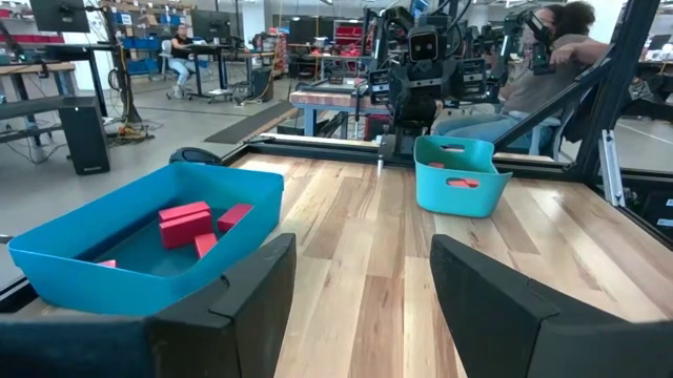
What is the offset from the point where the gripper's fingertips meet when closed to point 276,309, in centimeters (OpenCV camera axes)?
(-2.5, 0.9, -2.8)

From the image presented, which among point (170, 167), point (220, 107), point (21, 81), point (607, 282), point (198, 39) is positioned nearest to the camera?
point (607, 282)

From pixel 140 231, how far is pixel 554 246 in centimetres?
56.1

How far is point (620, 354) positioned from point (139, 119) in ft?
16.13

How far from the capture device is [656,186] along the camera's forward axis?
663 mm

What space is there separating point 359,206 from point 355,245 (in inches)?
4.65

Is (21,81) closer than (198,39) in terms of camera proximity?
Yes

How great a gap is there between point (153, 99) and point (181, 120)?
122.5 centimetres

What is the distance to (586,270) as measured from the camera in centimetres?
41.3

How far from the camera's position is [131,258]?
0.40 meters

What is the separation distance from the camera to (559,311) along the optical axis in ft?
0.20

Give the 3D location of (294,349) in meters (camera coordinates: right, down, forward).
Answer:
(-0.038, 0.135, 0.291)

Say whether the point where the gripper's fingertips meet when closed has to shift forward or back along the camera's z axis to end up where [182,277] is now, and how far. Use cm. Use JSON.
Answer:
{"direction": "forward", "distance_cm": 16.5}

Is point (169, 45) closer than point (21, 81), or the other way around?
point (21, 81)

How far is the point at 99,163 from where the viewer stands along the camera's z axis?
2895mm

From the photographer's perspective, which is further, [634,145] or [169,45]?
[169,45]

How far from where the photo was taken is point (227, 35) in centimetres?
452.4

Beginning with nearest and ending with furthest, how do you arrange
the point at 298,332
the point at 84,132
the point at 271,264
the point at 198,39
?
the point at 271,264 < the point at 298,332 < the point at 84,132 < the point at 198,39

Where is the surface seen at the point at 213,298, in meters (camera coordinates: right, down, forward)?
(-0.024, 0.020, 0.064)

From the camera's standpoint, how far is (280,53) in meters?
5.11

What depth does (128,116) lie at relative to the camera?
4.08m

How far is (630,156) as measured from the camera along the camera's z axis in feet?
9.75

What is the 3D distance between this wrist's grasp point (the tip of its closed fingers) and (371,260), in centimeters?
31.4

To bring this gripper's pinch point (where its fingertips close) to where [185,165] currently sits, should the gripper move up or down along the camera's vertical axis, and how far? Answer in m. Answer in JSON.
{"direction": "up", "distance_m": 0.060}

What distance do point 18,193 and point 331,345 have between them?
3183 millimetres

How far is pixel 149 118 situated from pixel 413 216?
490.5 cm

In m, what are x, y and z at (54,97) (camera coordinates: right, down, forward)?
(-2.596, -0.868, 3.073)
